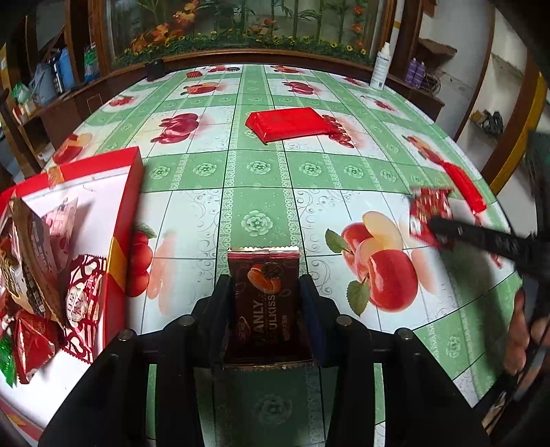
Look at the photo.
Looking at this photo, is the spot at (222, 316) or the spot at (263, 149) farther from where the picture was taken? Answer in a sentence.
In terms of distance to the camera, between the spot at (222, 316) and the spot at (263, 149) the larger belongs to the spot at (263, 149).

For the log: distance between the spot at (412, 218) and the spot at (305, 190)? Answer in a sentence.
The distance separating the spot at (412, 218) and the spot at (305, 190) is roughly 4.5 inches.

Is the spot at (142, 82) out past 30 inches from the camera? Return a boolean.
false

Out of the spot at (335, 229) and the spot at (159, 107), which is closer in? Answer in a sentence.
Between the spot at (335, 229) and the spot at (159, 107), the one closer to the camera is the spot at (335, 229).

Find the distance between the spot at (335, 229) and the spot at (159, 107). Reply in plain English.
Straight-line distance, the spot at (335, 229) to the spot at (159, 107): 13.7 inches.

